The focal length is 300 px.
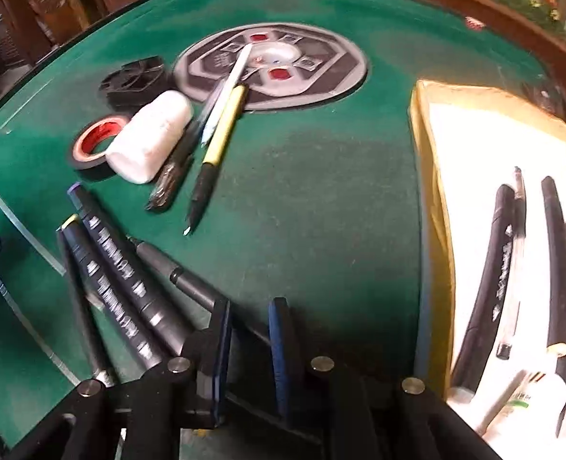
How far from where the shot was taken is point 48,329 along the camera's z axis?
0.389ft

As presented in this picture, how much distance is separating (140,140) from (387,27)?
342 mm

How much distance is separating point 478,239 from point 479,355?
0.065 metres

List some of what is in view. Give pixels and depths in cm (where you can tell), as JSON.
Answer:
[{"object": "white pen", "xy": [226, 92], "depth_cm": 20.1}, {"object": "white bottle", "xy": [151, 137], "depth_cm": 14.9}, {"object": "grey pen", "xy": [175, 276], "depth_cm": 13.5}, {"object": "black tape roll", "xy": [90, 152]}, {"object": "yellow-capped marker", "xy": [94, 276], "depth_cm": 12.7}, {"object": "yellow-and-black pen", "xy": [214, 151], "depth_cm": 17.0}]

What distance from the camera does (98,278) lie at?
0.126 m

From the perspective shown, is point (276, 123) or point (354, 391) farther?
point (276, 123)

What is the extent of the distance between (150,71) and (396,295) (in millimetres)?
235

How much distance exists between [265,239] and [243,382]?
70 mm

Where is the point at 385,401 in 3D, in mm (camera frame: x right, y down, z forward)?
(29, 46, 66)

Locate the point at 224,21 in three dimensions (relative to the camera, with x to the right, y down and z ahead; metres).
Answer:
(-0.067, -0.267, 0.303)

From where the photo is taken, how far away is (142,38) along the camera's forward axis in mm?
296

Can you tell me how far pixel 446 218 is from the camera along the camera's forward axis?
0.371ft

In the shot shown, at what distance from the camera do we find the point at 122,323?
0.116 metres

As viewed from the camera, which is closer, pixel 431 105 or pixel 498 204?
pixel 498 204

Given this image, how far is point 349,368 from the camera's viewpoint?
0.078m

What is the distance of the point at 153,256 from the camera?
5.52 inches

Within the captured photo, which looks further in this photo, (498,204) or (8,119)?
(8,119)

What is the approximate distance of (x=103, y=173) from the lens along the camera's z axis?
16.6cm
